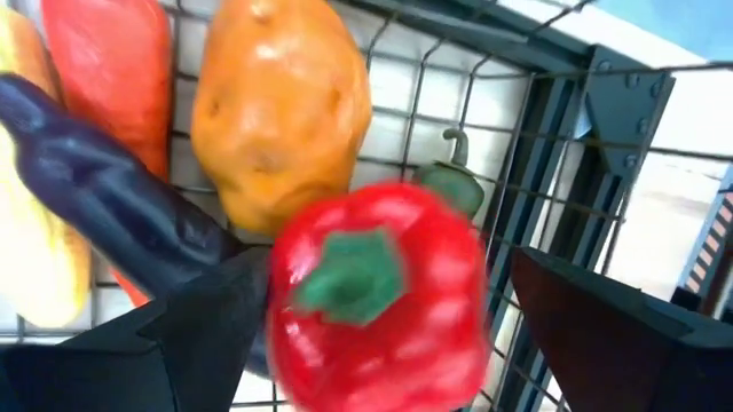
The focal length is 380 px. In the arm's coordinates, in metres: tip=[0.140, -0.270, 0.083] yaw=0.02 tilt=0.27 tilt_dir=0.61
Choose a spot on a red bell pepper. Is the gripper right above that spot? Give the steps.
Red bell pepper: pixel (378, 313)
Where the gripper would land: (401, 267)
Offset right in the picture ≈ -0.008 m
Offset up in the picture ≈ -0.011 m
Picture right, in the arm's axes = (cos(yaw), sin(yaw)) = (cos(0.02), sin(0.02)) = (1.000, 0.020)
Picture up, in the arm's axes = (-sin(yaw), cos(yaw)) = (-0.020, 1.000)
Move = offset right × picture right + offset up × picture up = -0.008 × (1.000, 0.020) + (-0.011) × (-0.020, 1.000) = (-0.008, -0.011) m
New position = tip + move = (0.140, -0.270) + (-0.008, -0.011) = (0.132, -0.281) m
Length of the move = √((-0.008)² + (-0.011)²) = 0.014 m
Lined up (within 0.02 m)? 0.014 < 0.02, so yes
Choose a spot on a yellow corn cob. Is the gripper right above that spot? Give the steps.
Yellow corn cob: pixel (44, 250)
Where the gripper would land: (401, 267)
Offset right in the picture ≈ -0.121 m
Offset up in the picture ≈ -0.005 m (measured parallel to the ground, though from here the point appears above the landing spot)
Picture right, in the arm's axes = (cos(yaw), sin(yaw)) = (cos(0.02), sin(0.02)) = (1.000, 0.020)
Picture up, in the arm's axes = (-sin(yaw), cos(yaw)) = (-0.020, 1.000)
Move = offset right × picture right + offset up × picture up = -0.121 × (1.000, 0.020) + (-0.005) × (-0.020, 1.000) = (-0.121, -0.007) m
New position = tip + move = (0.140, -0.270) + (-0.121, -0.007) = (0.019, -0.277) m
Length of the move = √((-0.121)² + (-0.007)²) = 0.121 m
Lined up (within 0.02 m)? 0.121 ≥ 0.02, so no
